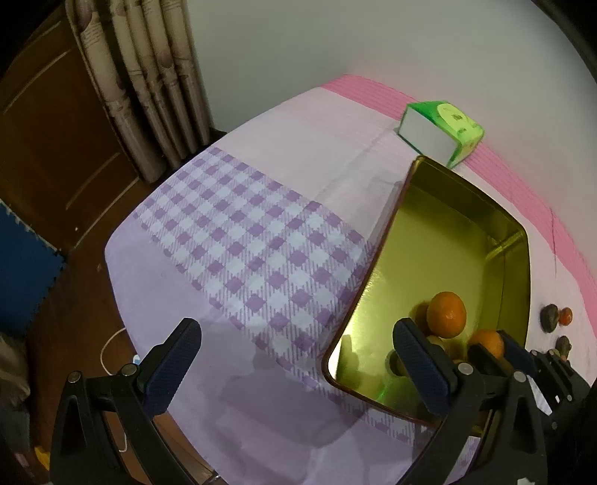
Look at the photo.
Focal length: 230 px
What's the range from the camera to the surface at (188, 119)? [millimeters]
806 millimeters.
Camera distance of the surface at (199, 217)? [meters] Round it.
0.22 meters.
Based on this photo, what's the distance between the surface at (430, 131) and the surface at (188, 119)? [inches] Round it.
38 inches.
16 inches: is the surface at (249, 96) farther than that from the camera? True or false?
True.
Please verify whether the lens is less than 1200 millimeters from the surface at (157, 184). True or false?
True.
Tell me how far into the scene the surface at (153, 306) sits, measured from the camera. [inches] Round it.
7 inches.
